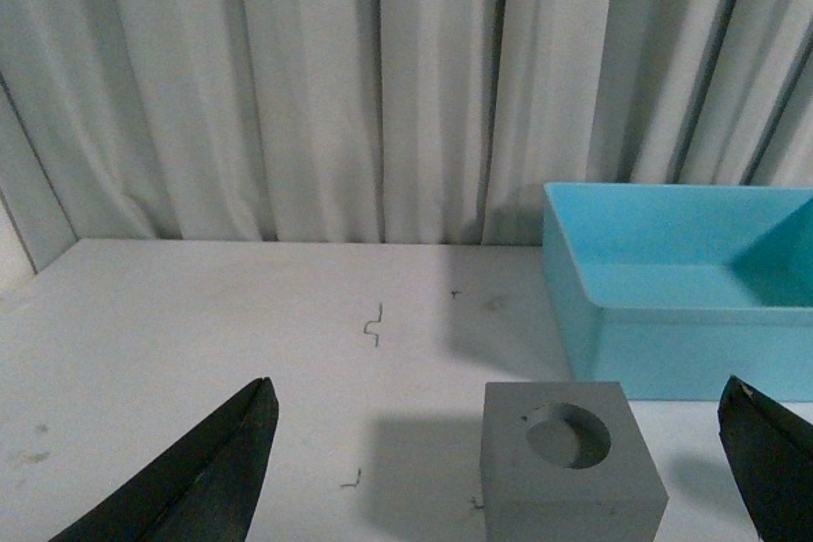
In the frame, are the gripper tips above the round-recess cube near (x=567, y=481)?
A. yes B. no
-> A
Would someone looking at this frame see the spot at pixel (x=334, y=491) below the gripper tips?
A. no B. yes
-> B
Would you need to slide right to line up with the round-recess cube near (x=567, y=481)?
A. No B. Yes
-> B
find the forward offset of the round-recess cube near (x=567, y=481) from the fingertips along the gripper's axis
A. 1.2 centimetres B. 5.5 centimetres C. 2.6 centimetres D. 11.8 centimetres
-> D
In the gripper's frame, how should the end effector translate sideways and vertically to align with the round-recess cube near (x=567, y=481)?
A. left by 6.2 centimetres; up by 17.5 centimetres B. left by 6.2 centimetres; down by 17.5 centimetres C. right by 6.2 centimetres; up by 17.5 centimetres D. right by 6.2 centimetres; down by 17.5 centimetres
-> D
